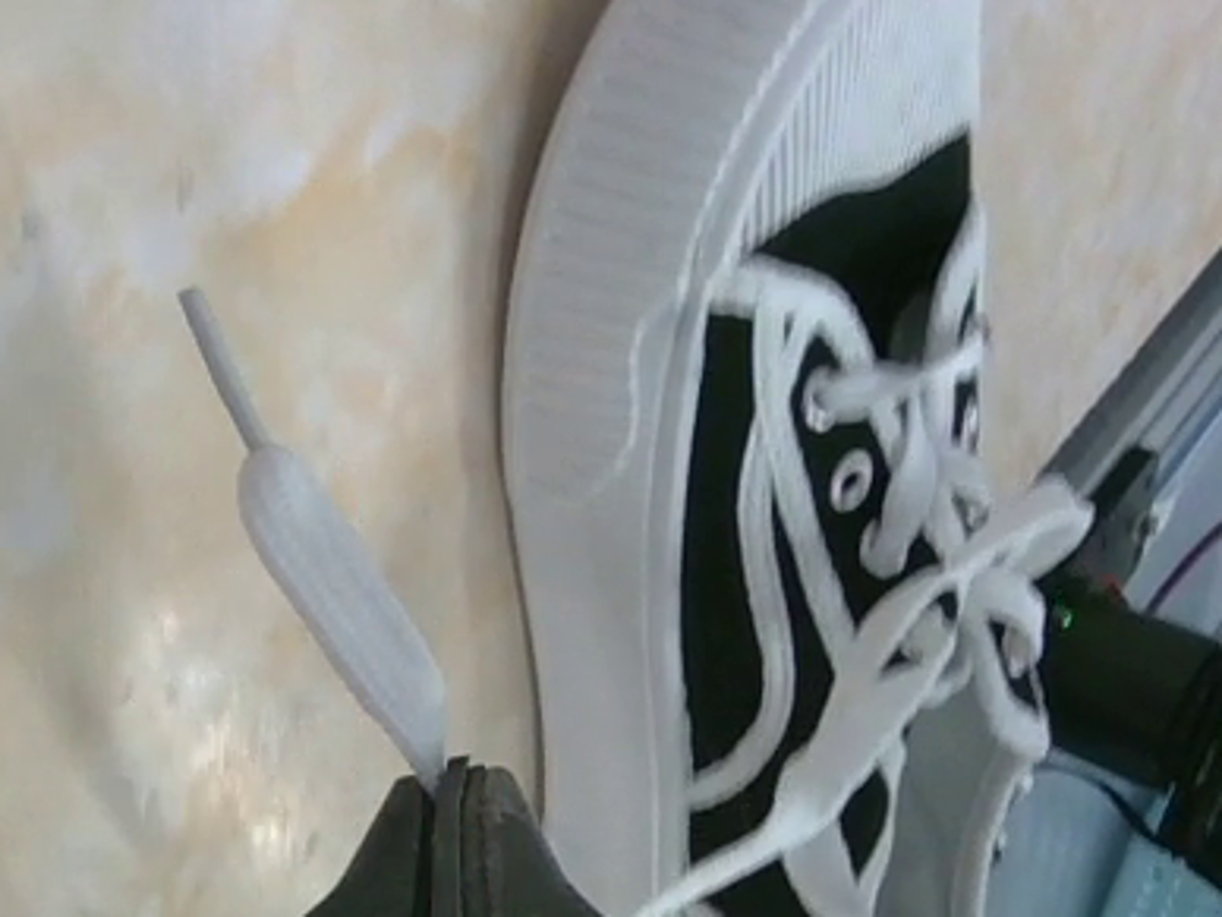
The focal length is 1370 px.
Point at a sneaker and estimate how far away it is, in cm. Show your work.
Position in the image: (782, 562)
Opposite edges: (510, 498), (976, 448)
Span in the image = sqrt((976 - 510)^2 + (498 - 448)^2) = 469 px
Physical span ≈ 8.5 cm
Distance = focal length * physical span / span in the image = 1370 * 8.5 / 469 = 24.8 cm
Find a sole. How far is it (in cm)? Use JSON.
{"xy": [681, 168], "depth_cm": 20.2}
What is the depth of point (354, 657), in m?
0.14
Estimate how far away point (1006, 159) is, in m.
0.36
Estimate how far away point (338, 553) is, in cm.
14.3
